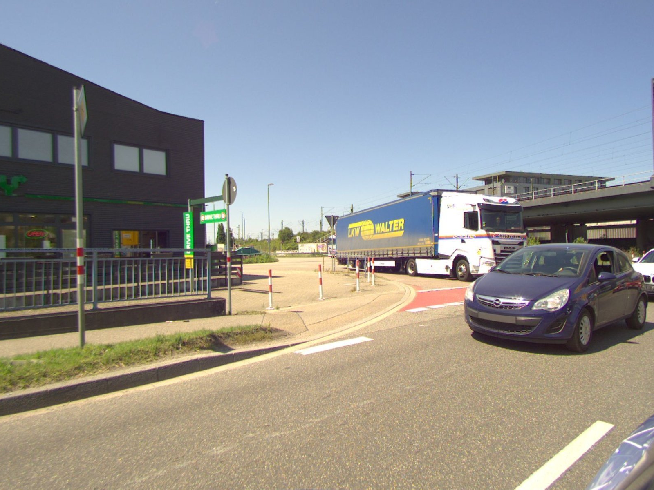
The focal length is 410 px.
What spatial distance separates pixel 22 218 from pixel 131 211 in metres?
4.92

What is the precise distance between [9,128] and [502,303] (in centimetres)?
1605

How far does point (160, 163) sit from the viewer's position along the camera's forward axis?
686 inches

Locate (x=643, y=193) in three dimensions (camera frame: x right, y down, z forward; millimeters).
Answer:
(29358, -4583, 38816)

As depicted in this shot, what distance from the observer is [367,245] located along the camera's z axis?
2681 centimetres

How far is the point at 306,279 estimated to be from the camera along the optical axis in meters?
18.5

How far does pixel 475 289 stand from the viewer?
21.2 ft

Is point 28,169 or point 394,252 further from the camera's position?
point 394,252

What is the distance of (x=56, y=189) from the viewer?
46.9 feet

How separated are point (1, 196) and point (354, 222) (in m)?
20.3

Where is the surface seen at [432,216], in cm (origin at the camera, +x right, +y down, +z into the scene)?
(509, -133, 1980)

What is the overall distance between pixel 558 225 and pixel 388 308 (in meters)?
72.4

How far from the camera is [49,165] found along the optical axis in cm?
1416

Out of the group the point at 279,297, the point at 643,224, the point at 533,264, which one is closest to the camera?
the point at 533,264

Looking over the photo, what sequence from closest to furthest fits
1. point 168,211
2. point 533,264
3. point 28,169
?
point 533,264, point 28,169, point 168,211

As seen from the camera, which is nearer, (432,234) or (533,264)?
(533,264)

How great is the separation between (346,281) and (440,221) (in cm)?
574

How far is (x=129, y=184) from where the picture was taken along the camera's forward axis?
16.3 metres

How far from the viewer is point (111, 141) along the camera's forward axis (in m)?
15.9

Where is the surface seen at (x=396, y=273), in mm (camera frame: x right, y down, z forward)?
(3998, 1595, 23685)

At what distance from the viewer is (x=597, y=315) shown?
599 cm

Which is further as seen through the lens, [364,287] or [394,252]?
[394,252]

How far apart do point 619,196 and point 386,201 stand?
1195 inches
